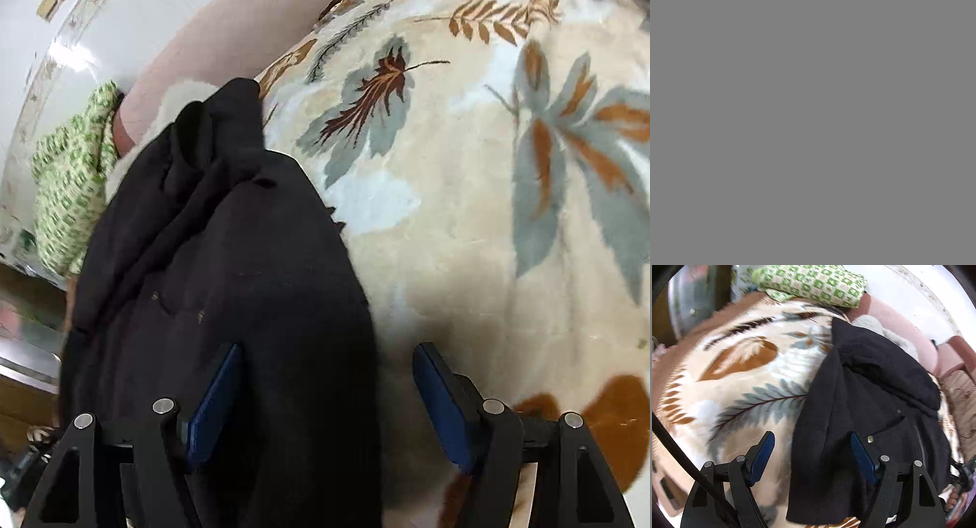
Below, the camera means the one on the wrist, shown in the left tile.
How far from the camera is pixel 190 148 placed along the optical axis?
0.266 metres

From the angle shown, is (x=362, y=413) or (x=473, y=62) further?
(x=473, y=62)

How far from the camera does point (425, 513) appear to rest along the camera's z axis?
8.5 centimetres

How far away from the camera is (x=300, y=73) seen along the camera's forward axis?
1.144 feet

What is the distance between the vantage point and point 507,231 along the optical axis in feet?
0.357

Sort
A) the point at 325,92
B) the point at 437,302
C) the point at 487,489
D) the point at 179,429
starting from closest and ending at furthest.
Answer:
the point at 487,489
the point at 179,429
the point at 437,302
the point at 325,92

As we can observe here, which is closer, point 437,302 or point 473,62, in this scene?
point 437,302

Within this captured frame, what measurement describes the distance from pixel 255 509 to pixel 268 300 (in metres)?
0.086

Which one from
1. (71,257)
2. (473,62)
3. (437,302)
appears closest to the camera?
(437,302)

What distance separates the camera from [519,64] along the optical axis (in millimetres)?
132

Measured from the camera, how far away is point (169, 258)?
28.3cm

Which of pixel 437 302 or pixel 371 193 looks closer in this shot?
pixel 437 302

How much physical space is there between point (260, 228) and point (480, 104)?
0.507 feet

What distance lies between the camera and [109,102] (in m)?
0.608

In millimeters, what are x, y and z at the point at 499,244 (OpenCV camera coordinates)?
(73, -8, 110)

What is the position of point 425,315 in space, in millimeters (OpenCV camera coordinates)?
(43, 22, 122)

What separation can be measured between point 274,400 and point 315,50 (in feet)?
1.465

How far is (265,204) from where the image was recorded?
0.614ft

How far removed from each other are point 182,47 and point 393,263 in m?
0.692

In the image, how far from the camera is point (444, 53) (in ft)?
0.629

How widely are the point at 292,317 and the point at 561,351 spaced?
10.9 centimetres

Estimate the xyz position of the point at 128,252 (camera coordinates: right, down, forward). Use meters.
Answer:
(-0.219, -0.013, 0.283)

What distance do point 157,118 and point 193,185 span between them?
0.302 meters
